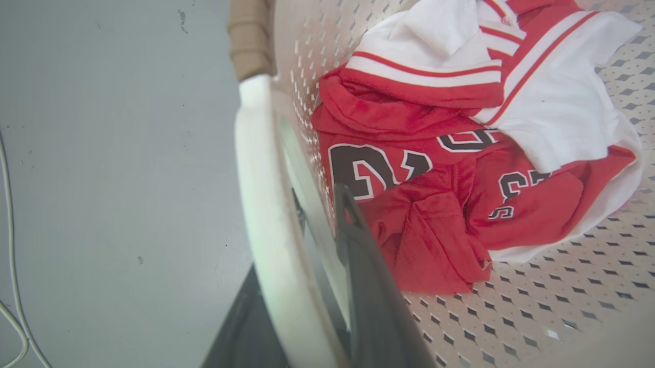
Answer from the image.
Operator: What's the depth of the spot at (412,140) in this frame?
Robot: approximately 0.22 m
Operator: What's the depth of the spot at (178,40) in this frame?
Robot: approximately 0.41 m
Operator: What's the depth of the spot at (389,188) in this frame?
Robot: approximately 0.22 m
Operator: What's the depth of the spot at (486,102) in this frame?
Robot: approximately 0.19 m
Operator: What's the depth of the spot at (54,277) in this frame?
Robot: approximately 0.43 m
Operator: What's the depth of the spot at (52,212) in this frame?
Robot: approximately 0.43 m
